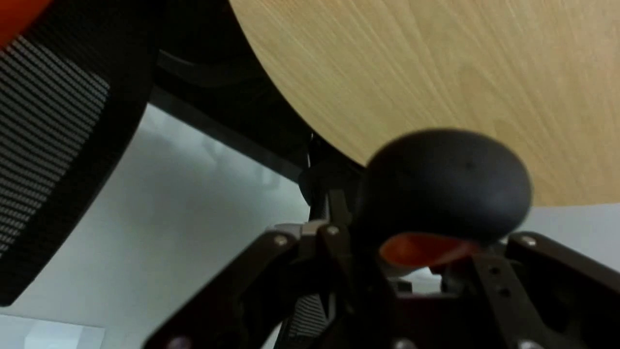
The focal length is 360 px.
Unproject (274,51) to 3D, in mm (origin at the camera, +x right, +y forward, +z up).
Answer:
(-37, 340, 119)

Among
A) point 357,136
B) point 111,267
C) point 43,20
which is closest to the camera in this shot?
point 43,20

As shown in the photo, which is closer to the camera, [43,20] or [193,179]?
[43,20]

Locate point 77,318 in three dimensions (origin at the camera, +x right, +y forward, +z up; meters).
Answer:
(-0.663, 1.002, -0.402)

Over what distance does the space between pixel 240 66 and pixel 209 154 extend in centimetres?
93.9

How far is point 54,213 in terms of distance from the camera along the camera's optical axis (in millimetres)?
335

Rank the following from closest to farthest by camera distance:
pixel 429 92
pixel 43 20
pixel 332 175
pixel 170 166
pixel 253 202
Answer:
1. pixel 43 20
2. pixel 429 92
3. pixel 332 175
4. pixel 170 166
5. pixel 253 202

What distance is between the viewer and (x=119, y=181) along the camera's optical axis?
44.80 inches

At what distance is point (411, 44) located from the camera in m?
0.330

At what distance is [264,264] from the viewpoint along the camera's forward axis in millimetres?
105

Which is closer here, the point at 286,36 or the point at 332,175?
the point at 286,36

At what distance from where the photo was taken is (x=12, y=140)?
11.66 inches

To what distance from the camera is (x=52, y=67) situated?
0.992 feet

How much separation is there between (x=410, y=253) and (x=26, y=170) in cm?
34.7

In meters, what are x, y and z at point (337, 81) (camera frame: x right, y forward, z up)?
(0.025, 0.369, 0.098)

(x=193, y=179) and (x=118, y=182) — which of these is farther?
(x=193, y=179)

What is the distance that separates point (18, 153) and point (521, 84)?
479mm

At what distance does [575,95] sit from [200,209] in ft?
3.785

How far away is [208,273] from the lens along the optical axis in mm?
1238

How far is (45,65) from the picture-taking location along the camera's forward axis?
29.7 centimetres

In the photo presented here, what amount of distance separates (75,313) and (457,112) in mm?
1124

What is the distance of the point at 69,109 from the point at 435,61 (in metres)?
0.347

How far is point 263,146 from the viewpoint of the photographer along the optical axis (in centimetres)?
158.8
